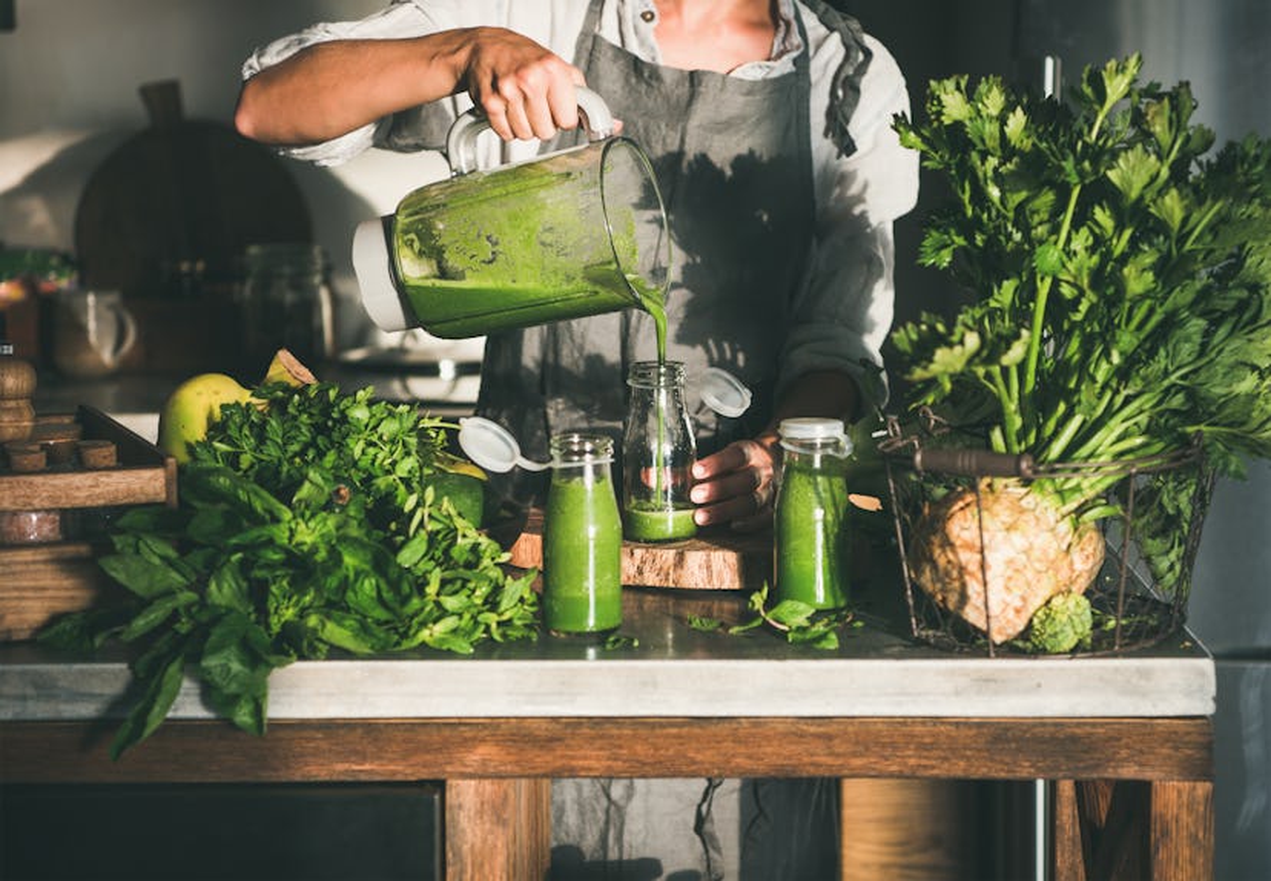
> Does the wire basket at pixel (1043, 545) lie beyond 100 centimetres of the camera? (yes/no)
yes
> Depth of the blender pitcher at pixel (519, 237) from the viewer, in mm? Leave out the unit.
1738
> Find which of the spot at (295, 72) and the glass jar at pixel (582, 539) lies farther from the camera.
spot at (295, 72)
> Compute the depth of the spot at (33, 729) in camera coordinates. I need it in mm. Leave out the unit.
1571
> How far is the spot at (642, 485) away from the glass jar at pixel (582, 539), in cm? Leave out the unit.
21.7
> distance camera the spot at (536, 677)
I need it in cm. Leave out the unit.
155.7
